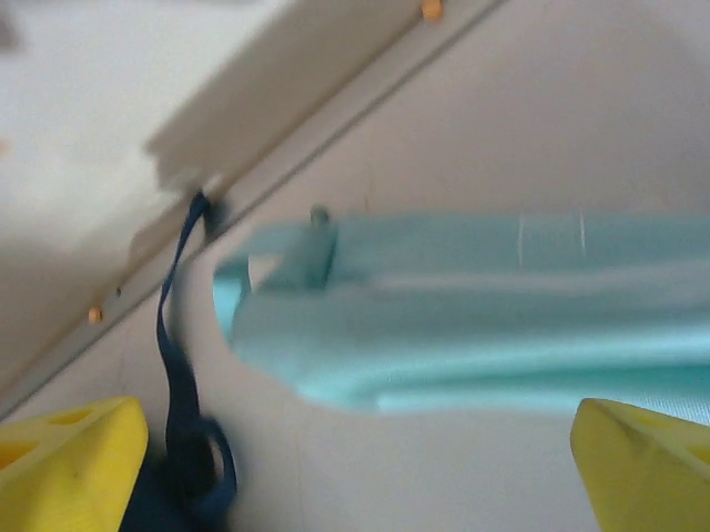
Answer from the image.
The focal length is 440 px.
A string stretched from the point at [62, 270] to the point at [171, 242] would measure 8.1 cm.
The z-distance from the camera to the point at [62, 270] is 32.1 cm.
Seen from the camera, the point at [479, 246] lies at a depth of 17.4 cm.
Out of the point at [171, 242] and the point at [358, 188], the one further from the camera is the point at [171, 242].
